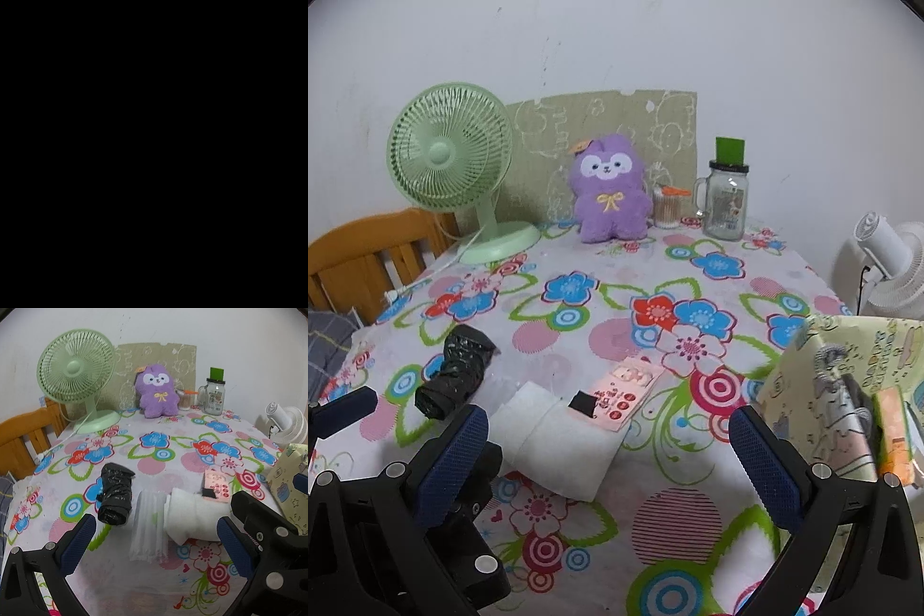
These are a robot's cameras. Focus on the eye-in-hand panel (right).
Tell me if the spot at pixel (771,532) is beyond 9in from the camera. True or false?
False
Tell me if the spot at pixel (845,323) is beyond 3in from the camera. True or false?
True
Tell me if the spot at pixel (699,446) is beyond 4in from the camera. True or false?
True
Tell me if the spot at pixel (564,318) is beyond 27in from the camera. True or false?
False
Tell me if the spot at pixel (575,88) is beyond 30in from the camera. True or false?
False
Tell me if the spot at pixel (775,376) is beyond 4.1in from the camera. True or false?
True
